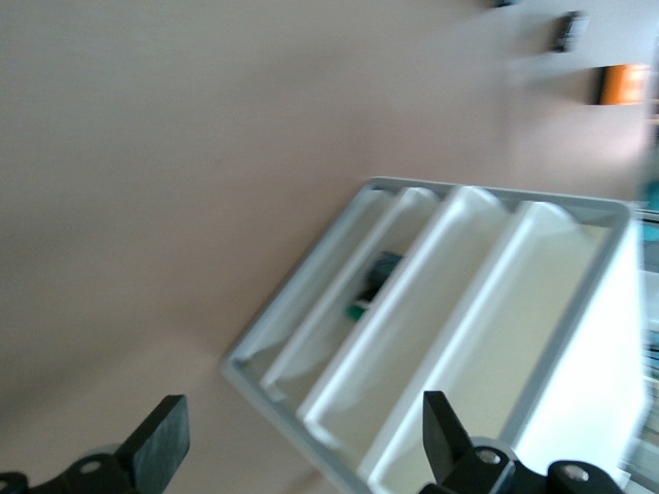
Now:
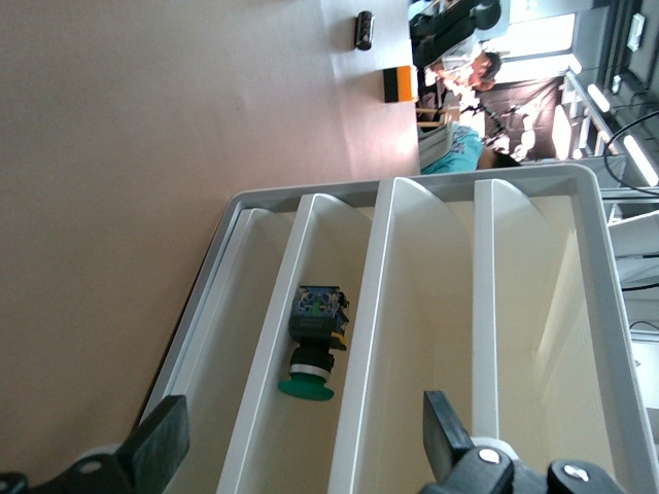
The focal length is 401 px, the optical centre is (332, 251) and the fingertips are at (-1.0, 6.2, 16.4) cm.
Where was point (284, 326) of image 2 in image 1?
[357, 274]
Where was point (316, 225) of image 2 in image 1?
[403, 213]
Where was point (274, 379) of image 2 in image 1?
[340, 305]
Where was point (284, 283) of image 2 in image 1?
[360, 249]
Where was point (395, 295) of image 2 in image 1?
[437, 276]
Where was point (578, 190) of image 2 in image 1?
[612, 227]
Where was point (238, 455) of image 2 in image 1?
[290, 347]
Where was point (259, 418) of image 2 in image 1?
[313, 326]
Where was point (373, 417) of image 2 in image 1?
[371, 347]
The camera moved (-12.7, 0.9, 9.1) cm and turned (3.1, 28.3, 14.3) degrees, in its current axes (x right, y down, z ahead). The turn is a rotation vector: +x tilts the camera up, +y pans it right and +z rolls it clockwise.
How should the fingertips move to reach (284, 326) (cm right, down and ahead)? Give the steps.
Same point in image 1: (357, 274)
Lens distortion: small
Corrected for the turn = (357, 274) rotated by (-3.1, -28.3, -14.3) degrees = (158, 318)
Shift in x = 158 - 284 = -126 px
Pixels from centre = 158 - 332 = -174 px
Depth = (focal length · move right - pixels from centre · move ahead) / shift = (401 · (-12.7) - (-174) · 9.1) / (-126) = (-5092.7 - (-1583.4)) / (-126) = -3509.3 / (-126) = 27.9 cm
Right of the camera = (x - centre x) · depth / focal length = (284 - 332) · 27.9 / 401 = -3.3 cm
Down from the camera = (y - centre y) · depth / focal length = (326 - 251) · 27.9 / 401 = 5.2 cm
From the fingertips = (right, down, depth) - fingertips = (-3.3, 5.2, 27.9) - (-1.0, 6.2, 16.4) = (-2.3, -1.0, 11.5) cm
Between the fingers? no
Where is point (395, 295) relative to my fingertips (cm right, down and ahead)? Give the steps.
Same point in image 1: (437, 276)
Lens distortion: small
Corrected for the turn = (437, 276) rotated by (-3.1, -28.3, -14.3) degrees = (243, 296)
Shift in x = 243 - 395 = -152 px
Pixels from centre = 243 - 332 = -89 px
Depth = (focal length · move right - pixels from centre · move ahead) / shift = (401 · (-12.7) - (-89) · 9.1) / (-152) = (-5092.7 - (-809.9)) / (-152) = -4282.8 / (-152) = 28.2 cm
Right of the camera = (x - centre x) · depth / focal length = (395 - 332) · 28.2 / 401 = 4.4 cm
Down from the camera = (y - centre y) · depth / focal length = (295 - 251) · 28.2 / 401 = 3.1 cm
From the fingertips = (right, down, depth) - fingertips = (4.4, 3.1, 28.2) - (-1.0, 6.2, 16.4) = (5.4, -3.1, 11.8) cm
Between the fingers? no
